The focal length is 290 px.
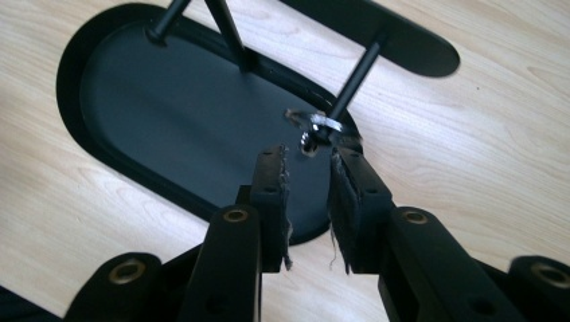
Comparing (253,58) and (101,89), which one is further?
(101,89)

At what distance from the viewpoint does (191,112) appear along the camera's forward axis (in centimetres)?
29.2

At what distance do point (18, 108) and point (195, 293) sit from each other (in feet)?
1.201

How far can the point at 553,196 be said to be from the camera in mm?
279

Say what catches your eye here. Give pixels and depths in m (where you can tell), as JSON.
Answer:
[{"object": "tray", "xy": [168, 101], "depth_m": 0.293}, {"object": "small silver ring", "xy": [321, 122]}]

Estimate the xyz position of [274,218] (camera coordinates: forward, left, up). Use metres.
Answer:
(0.077, 0.002, -0.015)

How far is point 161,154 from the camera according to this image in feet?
0.958

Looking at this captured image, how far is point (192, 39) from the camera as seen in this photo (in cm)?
28.9

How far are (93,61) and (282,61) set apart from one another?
0.194 meters

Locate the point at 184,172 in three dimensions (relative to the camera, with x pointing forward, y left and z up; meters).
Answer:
(0.291, 0.099, -0.012)

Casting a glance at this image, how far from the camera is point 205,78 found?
291 mm

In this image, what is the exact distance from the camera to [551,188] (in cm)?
27.9

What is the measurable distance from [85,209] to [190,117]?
142mm

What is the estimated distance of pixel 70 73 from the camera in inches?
11.28

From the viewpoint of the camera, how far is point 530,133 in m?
0.281

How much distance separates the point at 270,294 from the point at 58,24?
35.0 cm
